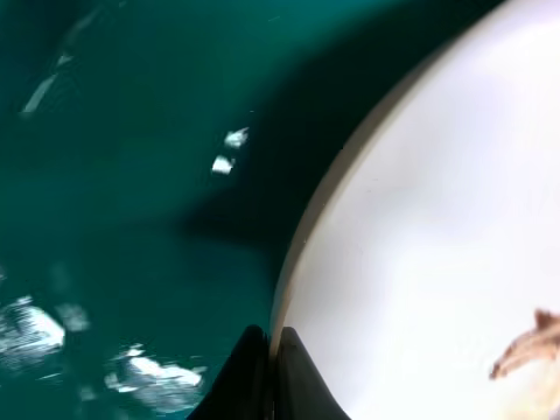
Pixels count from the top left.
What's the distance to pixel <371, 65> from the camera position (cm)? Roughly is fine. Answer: 11
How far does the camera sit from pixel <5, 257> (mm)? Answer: 101
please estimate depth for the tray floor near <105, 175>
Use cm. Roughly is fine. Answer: 10
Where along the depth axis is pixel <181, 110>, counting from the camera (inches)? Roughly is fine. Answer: 4
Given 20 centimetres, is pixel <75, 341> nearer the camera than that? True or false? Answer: True
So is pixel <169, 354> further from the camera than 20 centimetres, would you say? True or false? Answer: False
